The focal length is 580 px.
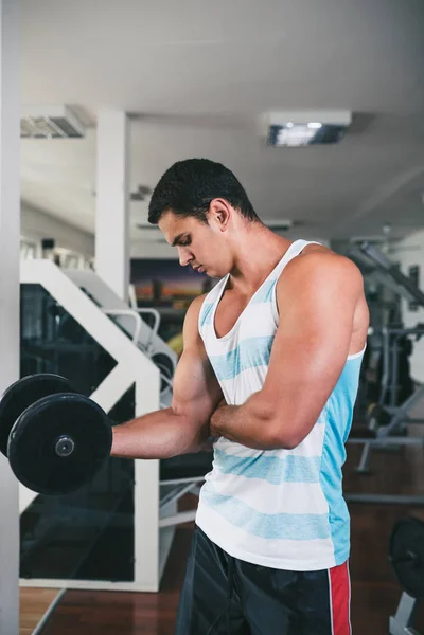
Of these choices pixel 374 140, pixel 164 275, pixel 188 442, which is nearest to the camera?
pixel 188 442

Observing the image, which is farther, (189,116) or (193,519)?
(189,116)

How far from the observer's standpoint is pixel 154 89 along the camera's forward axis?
10.2ft

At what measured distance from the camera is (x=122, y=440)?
1054 millimetres

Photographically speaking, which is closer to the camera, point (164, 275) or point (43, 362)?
point (43, 362)

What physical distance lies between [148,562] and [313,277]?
1.68m

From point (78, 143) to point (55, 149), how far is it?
11.1 inches

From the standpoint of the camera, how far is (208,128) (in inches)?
154

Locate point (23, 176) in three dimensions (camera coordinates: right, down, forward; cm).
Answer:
(-178, -134, 548)

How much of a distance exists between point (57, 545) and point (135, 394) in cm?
66

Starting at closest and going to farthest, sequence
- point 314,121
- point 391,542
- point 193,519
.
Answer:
1. point 391,542
2. point 193,519
3. point 314,121

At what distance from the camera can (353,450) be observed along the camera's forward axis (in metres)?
4.45

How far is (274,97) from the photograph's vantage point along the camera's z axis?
10.6ft

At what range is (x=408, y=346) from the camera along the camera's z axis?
5047mm

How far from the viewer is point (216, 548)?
1.00 m

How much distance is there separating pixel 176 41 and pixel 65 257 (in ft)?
23.3

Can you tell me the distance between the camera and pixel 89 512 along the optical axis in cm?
222

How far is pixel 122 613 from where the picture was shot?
2.04 m

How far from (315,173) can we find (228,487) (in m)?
4.72

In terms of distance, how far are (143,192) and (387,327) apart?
309 centimetres

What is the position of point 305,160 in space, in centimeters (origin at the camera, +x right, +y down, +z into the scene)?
(78, -131, 483)

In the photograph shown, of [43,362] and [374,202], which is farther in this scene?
[374,202]

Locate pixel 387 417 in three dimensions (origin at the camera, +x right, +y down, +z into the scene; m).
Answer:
(1.17, 0.67, 3.87)
